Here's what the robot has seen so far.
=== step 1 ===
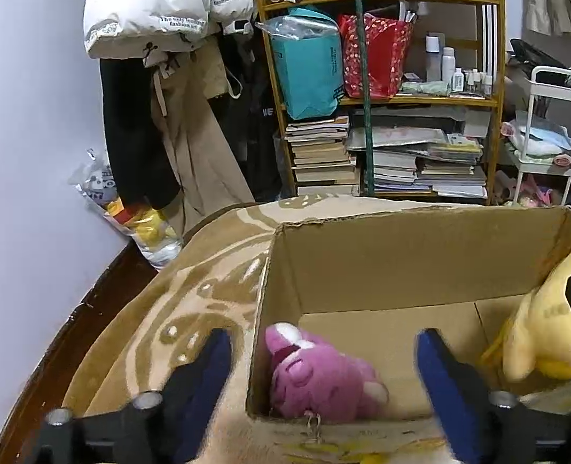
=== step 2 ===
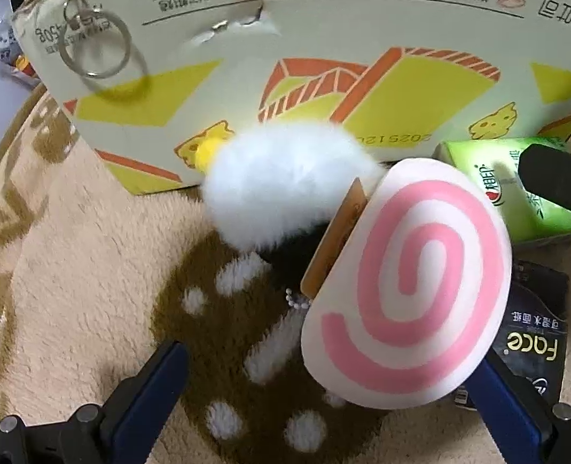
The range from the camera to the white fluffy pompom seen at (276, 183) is 10.1 cm.
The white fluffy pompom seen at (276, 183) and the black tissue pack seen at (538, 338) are 11.7 cm apart.
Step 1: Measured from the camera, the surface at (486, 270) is 24.7 cm away.
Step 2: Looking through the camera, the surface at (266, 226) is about 10.4 cm away.
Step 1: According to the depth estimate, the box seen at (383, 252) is 24.8 cm from the camera.
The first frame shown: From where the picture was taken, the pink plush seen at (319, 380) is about 14.6 cm away.
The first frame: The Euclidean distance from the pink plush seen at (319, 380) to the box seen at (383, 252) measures 13.1 cm.
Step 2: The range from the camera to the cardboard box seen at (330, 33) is 8.5 cm.
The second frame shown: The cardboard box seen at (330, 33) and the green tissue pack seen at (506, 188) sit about 9.5 cm from each other.
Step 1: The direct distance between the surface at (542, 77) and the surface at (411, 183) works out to 55.7 cm.
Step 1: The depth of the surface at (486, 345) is 23.1 cm.
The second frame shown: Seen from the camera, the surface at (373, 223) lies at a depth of 9.2 cm.
